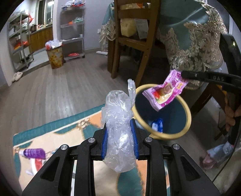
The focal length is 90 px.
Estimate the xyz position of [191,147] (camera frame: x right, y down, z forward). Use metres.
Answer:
(0.488, 0.333, 0.432)

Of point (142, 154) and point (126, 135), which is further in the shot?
point (126, 135)

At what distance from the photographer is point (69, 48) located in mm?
1083

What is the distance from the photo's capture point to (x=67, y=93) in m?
0.673

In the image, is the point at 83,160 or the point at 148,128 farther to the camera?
the point at 148,128

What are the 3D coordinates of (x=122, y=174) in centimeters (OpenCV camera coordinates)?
(0.4, 19.0, 17.9)

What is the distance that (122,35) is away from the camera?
1.835 feet

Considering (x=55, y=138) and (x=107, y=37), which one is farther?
(x=107, y=37)

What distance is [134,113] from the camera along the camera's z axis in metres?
0.279

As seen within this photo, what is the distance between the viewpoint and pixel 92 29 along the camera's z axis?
44.37 inches

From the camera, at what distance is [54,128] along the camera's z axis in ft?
0.779

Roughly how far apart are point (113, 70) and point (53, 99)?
59.3 centimetres

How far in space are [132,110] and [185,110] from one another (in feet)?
0.785

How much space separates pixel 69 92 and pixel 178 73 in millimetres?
763

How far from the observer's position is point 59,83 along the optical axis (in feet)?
2.495

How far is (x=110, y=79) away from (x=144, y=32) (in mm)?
522

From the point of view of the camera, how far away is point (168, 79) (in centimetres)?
17.4
